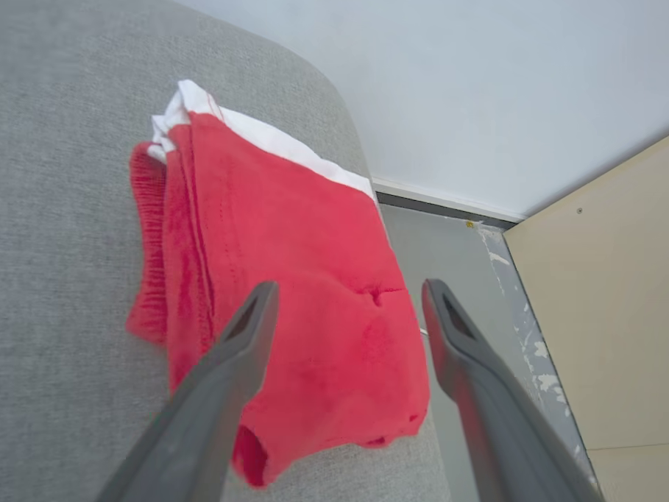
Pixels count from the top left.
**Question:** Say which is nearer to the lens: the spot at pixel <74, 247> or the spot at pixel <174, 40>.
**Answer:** the spot at pixel <74, 247>

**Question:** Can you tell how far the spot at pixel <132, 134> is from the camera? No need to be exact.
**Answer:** 8 inches

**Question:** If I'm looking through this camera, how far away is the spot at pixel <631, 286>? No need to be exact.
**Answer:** 23 inches

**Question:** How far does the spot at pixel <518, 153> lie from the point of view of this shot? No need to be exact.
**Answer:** 25 inches

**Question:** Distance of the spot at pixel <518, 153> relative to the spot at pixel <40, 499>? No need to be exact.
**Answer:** 29 inches

